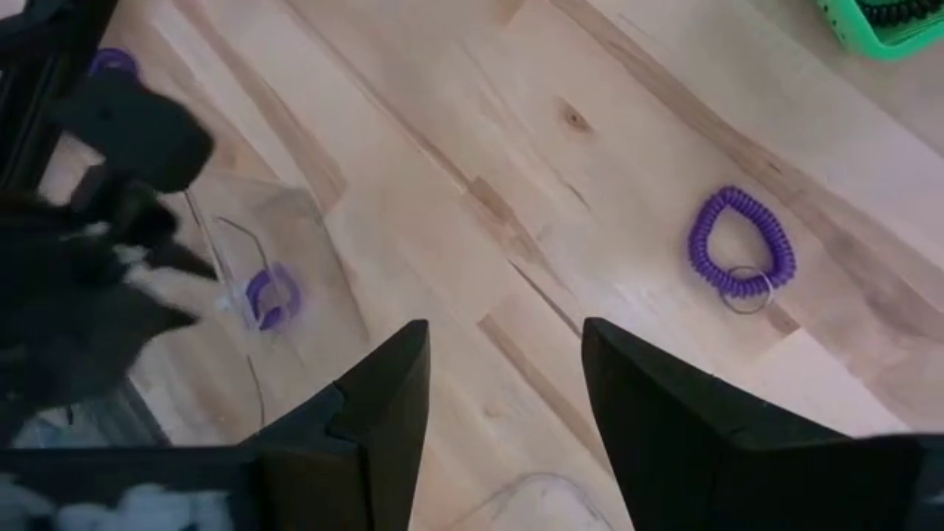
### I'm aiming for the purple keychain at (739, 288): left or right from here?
Right

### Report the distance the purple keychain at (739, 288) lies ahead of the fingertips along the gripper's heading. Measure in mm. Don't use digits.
One hundred twenty-two millimetres

